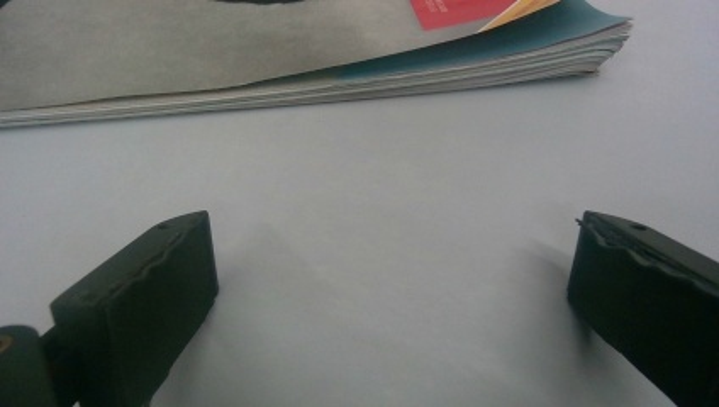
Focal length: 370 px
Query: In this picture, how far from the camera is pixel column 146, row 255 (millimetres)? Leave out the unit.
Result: 66
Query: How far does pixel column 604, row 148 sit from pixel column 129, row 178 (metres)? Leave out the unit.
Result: 0.147
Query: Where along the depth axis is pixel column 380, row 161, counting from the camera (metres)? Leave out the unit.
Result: 0.114
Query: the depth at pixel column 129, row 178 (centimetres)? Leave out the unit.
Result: 11.0
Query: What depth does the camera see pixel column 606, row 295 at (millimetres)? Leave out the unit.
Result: 73
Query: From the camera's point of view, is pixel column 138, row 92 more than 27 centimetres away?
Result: No
